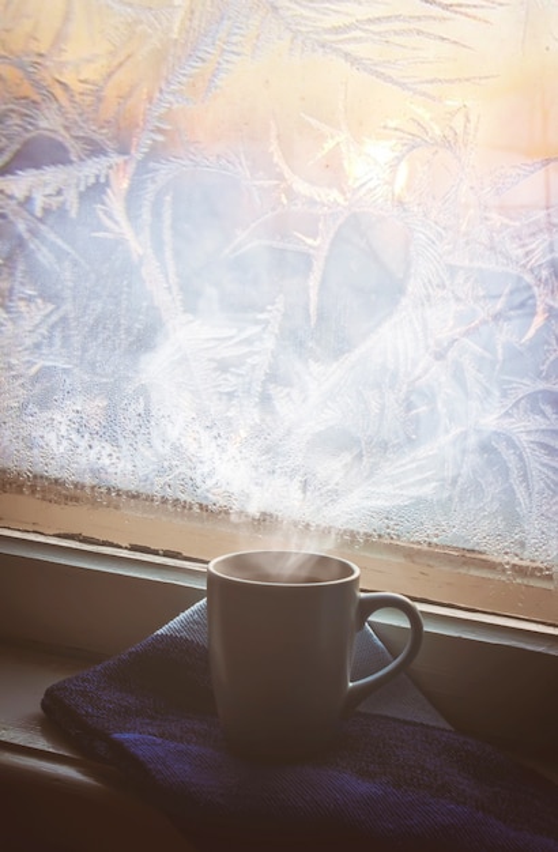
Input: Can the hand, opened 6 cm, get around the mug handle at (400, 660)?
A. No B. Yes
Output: B. Yes
